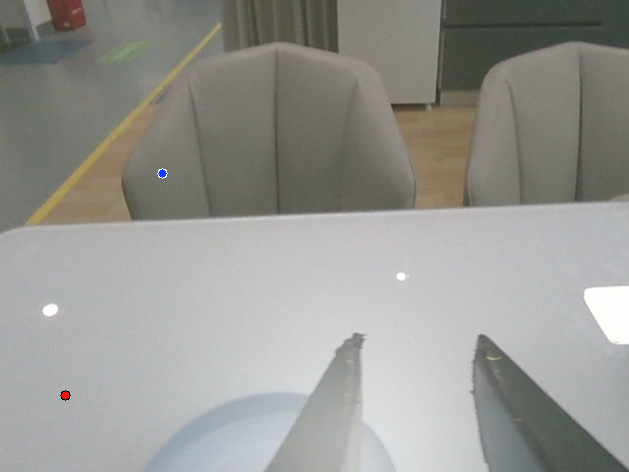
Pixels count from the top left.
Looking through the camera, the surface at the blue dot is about 0.91 meters away.
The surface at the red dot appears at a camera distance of 0.52 meters.
